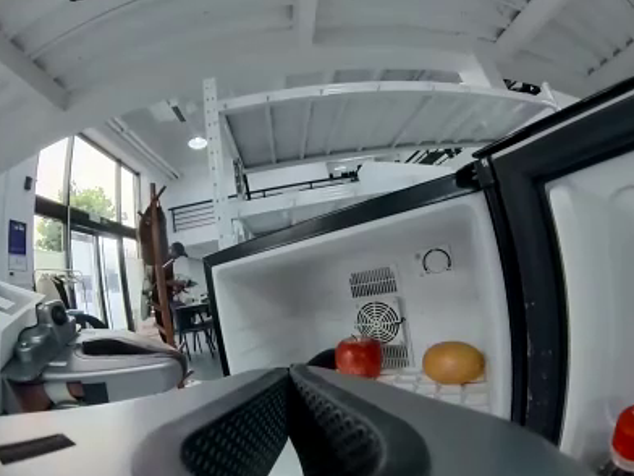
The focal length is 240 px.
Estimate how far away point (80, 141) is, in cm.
372.2
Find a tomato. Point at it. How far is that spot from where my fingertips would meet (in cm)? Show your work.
Where the fingertips would meet: pixel (275, 361), depth ≈ 10.7 cm
Tomato: pixel (356, 357), depth ≈ 37.0 cm
Forward = object depth − fingertip depth = 37.0 − 10.7 = 26.3 cm
Right of the fingertips ≈ 11.3 cm
Down from the fingertips ≈ 12.6 cm
Distance = √(forward² + right² + down²) = √(26.3² + 11.3² + 12.6²) = 31.3 cm
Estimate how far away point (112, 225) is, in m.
4.566
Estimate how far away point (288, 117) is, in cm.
96.8
